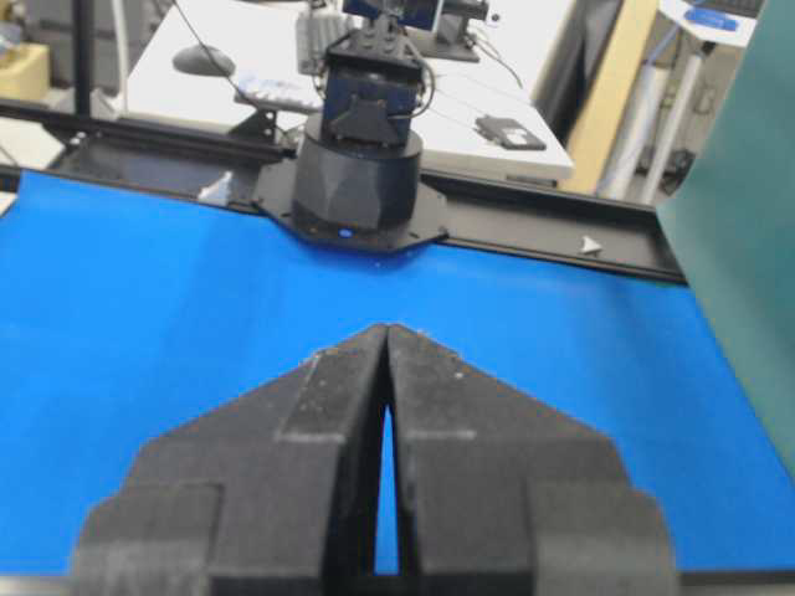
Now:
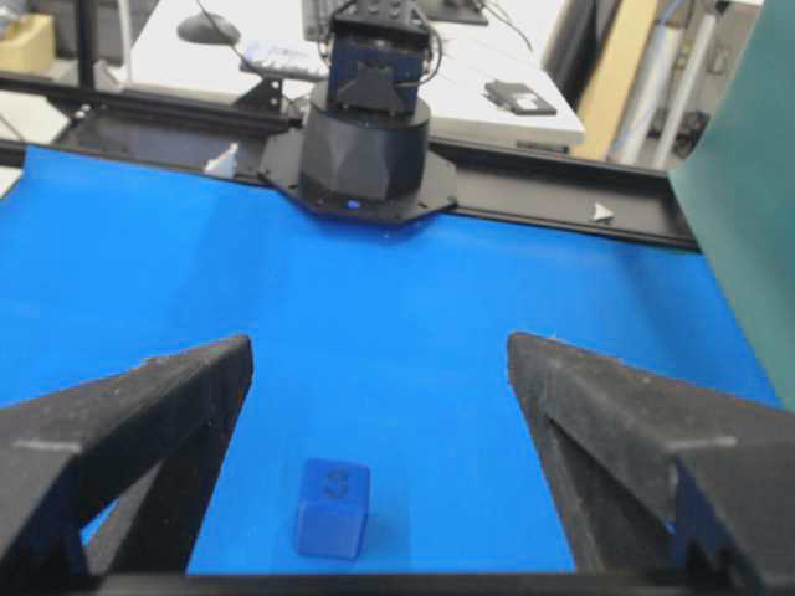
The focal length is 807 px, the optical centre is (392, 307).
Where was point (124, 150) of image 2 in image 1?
[119, 177]
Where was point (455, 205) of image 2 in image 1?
[445, 236]
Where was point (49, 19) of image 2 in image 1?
[44, 49]
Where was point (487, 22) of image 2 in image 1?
[478, 59]
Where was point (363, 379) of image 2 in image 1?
hidden
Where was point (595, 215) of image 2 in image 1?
[584, 248]
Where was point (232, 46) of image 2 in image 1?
[228, 78]
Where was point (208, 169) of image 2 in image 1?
[201, 196]
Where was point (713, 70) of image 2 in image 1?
[699, 110]
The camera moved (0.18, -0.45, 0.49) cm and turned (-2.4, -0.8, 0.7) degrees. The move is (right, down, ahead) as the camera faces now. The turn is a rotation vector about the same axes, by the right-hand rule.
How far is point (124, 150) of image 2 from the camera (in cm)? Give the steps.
In image 1: (119, 177)
Lens distortion: small
Corrected for the turn = (119, 177) rotated by (2.4, 0.8, -0.7) degrees = (128, 146)
Parallax in x = 128 - 124 = 4 px, too small to triangulate
Depth ≈ 81.9 cm
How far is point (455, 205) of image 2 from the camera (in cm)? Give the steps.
In image 1: (445, 236)
Lens distortion: small
Corrected for the turn = (445, 236) rotated by (2.4, 0.8, -0.7) degrees = (456, 201)
Parallax in y = 201 - 205 = -4 px, too small to triangulate
Depth ≈ 79.3 cm
